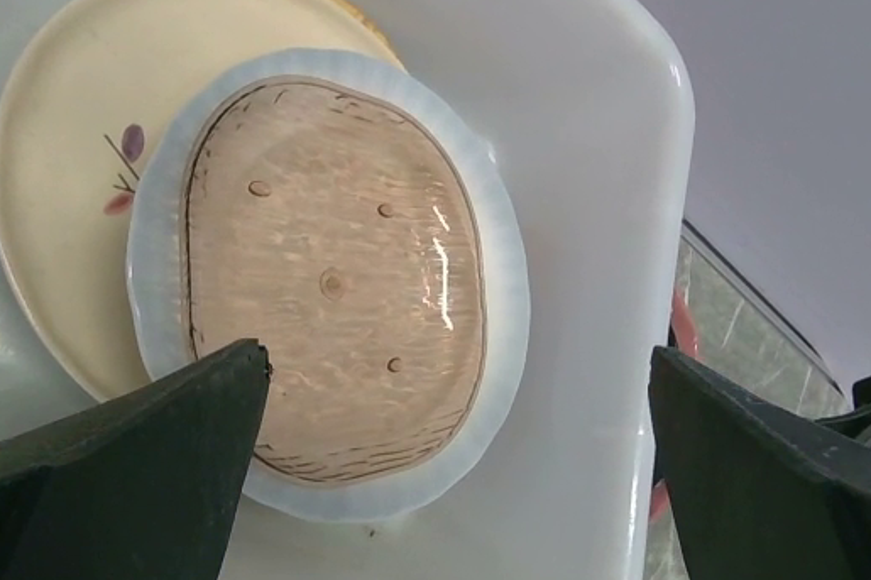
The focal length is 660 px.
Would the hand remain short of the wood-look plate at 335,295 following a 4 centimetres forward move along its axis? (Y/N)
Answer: Y.
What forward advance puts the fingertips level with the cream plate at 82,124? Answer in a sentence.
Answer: The forward distance from the fingertips along the gripper's axis to the cream plate at 82,124 is 4.4 inches.
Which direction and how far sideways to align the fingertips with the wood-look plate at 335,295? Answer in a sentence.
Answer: The off-center distance of the wood-look plate at 335,295 from the gripper centerline is 2.1 inches to the left.
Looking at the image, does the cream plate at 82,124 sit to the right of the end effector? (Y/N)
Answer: N.
